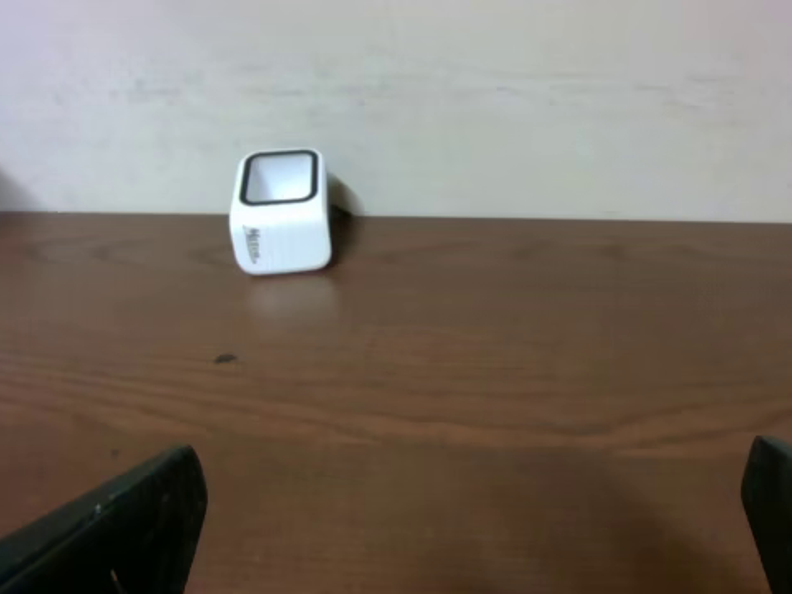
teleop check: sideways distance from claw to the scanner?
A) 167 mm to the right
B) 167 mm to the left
B
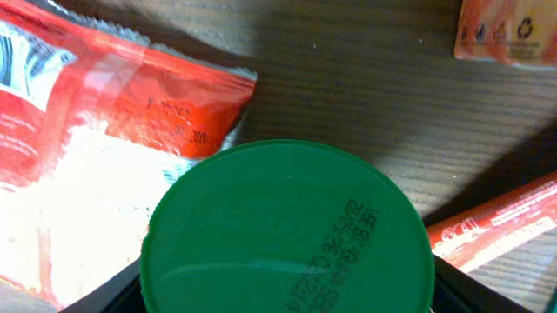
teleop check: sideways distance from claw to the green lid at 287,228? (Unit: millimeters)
3 mm to the right
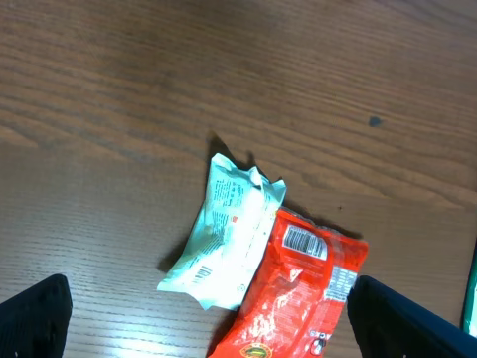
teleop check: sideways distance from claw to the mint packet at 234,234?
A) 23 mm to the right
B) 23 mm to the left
A
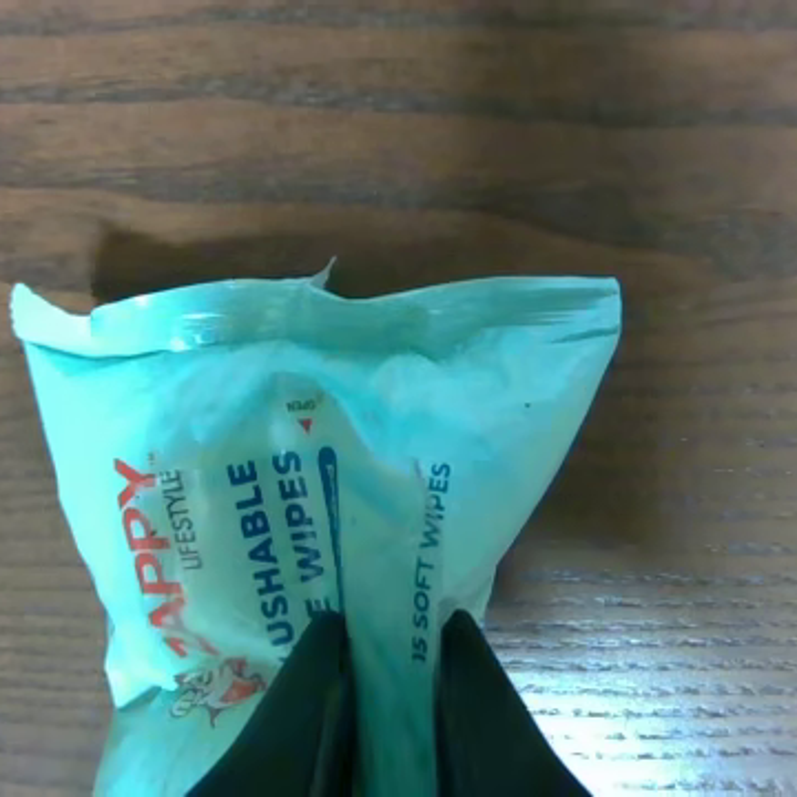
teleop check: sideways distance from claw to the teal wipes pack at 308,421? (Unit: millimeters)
10 mm to the left
